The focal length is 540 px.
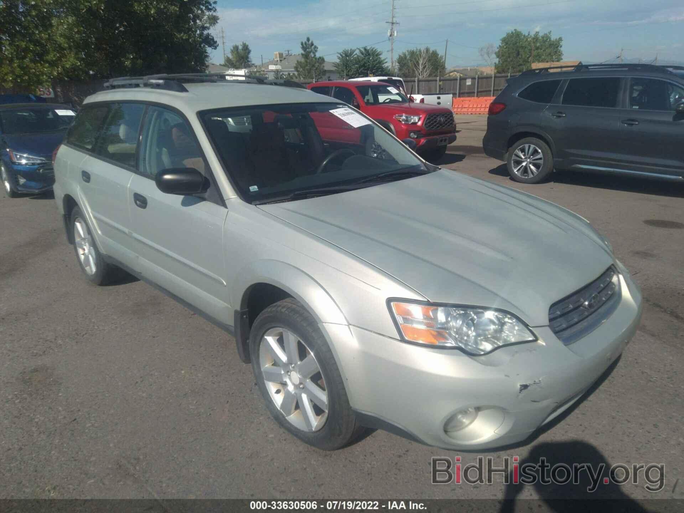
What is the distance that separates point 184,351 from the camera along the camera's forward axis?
391 cm

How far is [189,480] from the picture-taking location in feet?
8.66

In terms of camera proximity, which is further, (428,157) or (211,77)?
(428,157)

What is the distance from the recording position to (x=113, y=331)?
168 inches

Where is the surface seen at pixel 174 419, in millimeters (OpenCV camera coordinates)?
(-968, 938, 3123)

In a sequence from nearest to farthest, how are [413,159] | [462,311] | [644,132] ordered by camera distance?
1. [462,311]
2. [413,159]
3. [644,132]

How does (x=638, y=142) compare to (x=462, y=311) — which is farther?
(x=638, y=142)

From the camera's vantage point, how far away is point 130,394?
133 inches

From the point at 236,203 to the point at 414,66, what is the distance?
70.5 metres

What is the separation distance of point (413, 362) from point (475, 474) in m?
0.86

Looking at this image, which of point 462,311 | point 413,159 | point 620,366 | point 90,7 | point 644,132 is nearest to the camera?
point 462,311

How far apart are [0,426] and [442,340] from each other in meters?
2.60

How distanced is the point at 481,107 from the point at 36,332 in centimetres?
2583

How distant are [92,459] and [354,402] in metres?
1.45

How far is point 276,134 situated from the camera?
11.9 feet

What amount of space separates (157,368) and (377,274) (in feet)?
6.67

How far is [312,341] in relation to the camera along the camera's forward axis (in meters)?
2.55

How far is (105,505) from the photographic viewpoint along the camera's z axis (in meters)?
2.51

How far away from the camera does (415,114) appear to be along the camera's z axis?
11406 mm

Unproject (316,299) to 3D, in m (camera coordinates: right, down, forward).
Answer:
(-0.12, 0.20, 2.51)

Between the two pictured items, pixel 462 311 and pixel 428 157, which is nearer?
pixel 462 311

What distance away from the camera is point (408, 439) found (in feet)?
7.79

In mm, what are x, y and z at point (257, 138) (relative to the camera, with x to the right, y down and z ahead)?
(-550, -771, 3535)
